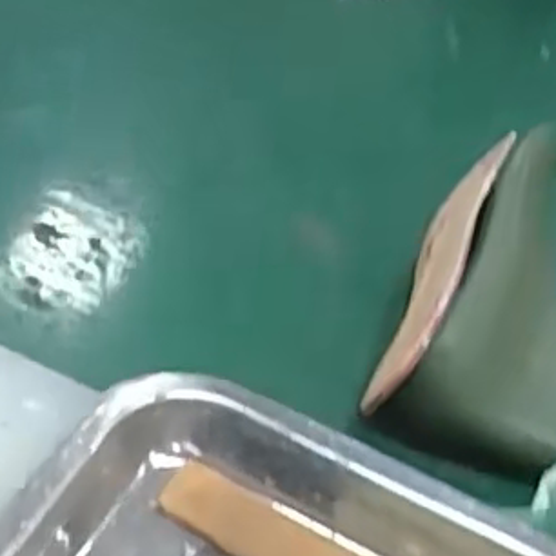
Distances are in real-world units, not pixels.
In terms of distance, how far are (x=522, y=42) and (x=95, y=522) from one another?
0.476 meters

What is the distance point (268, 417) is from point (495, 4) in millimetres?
455

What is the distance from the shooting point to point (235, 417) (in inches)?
13.78

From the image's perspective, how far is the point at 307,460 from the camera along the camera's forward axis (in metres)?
0.347

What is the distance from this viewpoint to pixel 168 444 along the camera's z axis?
346mm

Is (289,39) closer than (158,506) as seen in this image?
No

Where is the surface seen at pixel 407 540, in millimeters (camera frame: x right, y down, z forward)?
(41, 84, 343)

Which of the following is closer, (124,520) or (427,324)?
(124,520)

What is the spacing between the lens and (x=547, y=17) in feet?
2.350

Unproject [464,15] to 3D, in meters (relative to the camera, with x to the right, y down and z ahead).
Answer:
(0.119, -0.170, 0.709)

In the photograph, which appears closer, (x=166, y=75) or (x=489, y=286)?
(x=489, y=286)

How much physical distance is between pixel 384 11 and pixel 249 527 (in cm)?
44.8

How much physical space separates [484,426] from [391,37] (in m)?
0.333

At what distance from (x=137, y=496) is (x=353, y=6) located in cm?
45.1

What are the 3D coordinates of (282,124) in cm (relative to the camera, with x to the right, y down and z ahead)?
(0.2, -8.9, 61.9)

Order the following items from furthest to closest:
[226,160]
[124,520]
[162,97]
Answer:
[162,97] → [226,160] → [124,520]

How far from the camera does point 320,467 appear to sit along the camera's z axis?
0.347 m

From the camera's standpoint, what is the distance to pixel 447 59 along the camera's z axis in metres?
0.682

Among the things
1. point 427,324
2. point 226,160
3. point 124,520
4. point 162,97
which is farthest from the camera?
point 162,97

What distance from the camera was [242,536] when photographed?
33.9cm

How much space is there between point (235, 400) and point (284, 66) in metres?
0.357

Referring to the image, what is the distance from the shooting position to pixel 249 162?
1.919 ft

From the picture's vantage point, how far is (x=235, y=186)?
573 millimetres
